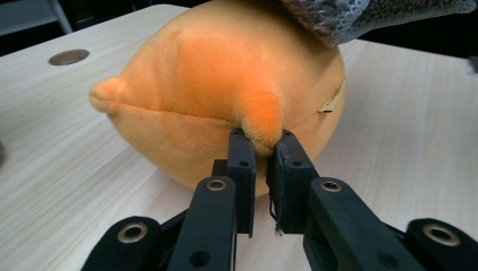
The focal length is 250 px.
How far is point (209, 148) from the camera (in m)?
0.102
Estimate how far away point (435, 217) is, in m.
0.150
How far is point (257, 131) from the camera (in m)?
0.085
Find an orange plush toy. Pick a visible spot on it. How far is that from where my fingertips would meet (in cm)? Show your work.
Where the fingertips would meet: at (259, 151), depth ≈ 11.4 cm
Orange plush toy: at (226, 85), depth ≈ 11.0 cm
Forward = object depth − fingertip depth = 11.0 − 11.4 = -0.4 cm
Right of the fingertips ≈ -1.5 cm
Down from the fingertips ≈ -3.0 cm
Distance = √(forward² + right² + down²) = √((-0.4)² + (-1.5)² + (-3.0)²) = 3.4 cm
